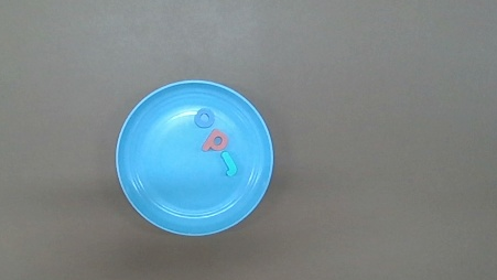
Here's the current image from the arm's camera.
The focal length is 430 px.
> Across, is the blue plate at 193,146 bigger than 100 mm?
yes
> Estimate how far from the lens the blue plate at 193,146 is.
551 mm
